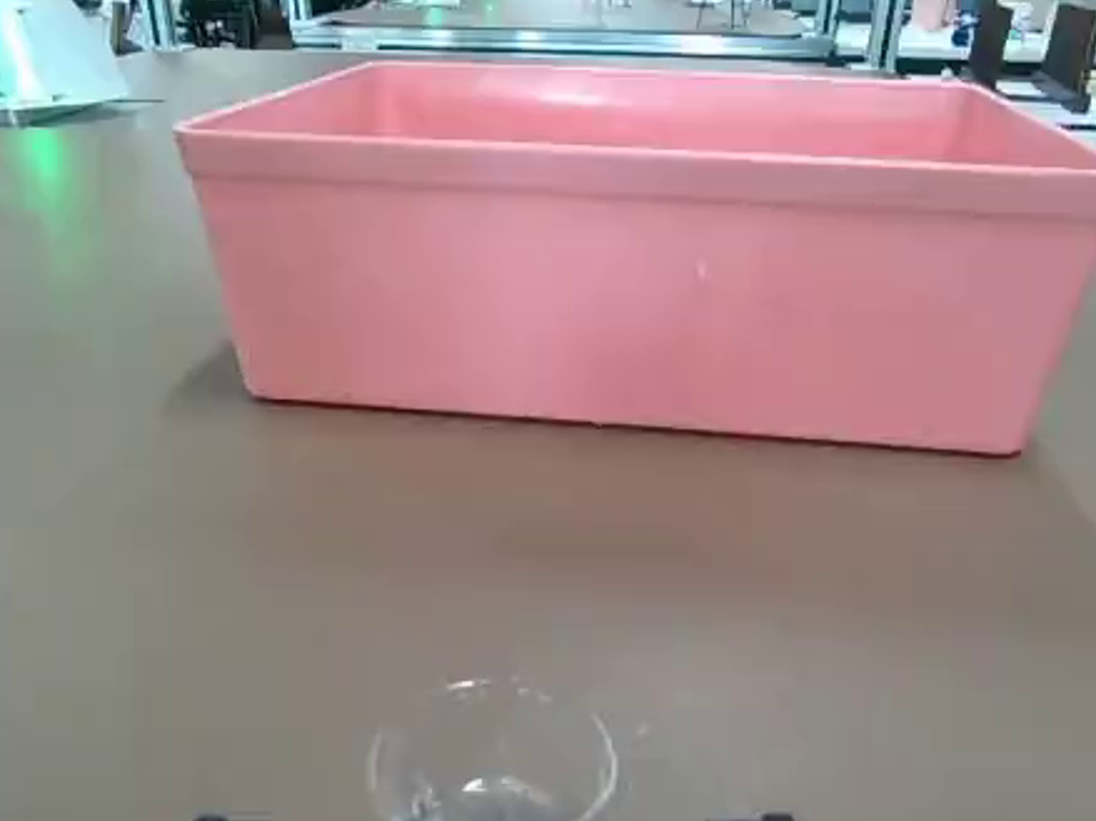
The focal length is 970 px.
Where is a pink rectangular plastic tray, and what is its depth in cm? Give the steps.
Position in the image: (732, 253)
Endpoints: (202, 209), (1088, 276)
Size in the image = √((1088 - 202)² + (276 - 209)²) = 889 px
True size ≈ 29.9 cm
Depth = focal length · true size / size in the image = 970 · 29.9 / 889 = 32.6 cm
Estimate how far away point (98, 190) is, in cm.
70.0
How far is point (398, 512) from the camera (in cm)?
31.0
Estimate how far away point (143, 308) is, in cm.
47.8
